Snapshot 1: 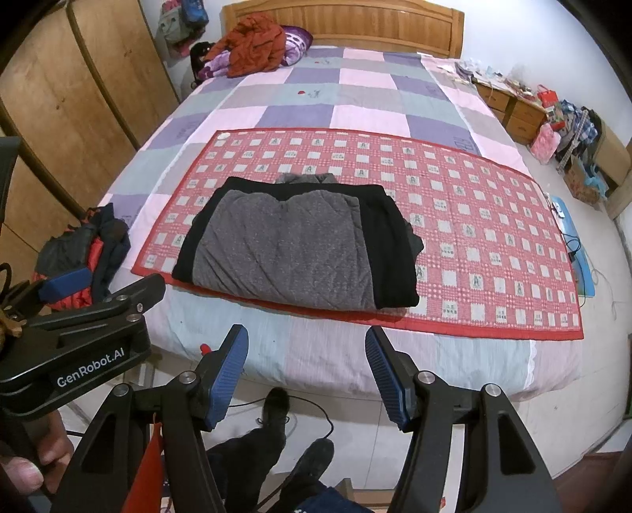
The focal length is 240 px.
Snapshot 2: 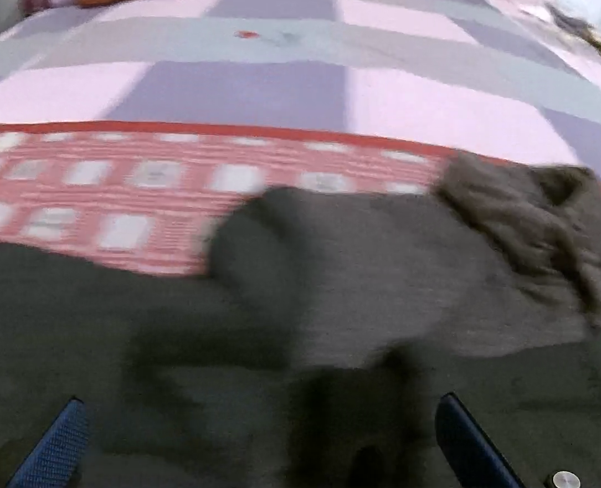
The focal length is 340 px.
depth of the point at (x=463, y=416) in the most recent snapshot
8.5 centimetres
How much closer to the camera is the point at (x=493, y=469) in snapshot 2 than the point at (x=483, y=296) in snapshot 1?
40.9 centimetres
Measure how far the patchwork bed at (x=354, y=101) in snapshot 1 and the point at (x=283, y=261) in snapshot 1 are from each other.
89.1 centimetres
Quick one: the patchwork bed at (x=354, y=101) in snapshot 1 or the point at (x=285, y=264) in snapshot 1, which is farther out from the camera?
the patchwork bed at (x=354, y=101) in snapshot 1
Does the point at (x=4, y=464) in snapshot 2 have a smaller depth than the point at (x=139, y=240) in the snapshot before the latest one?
yep
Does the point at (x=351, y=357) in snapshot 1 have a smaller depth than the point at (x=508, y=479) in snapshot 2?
nope
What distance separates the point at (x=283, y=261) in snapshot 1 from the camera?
44.9 centimetres
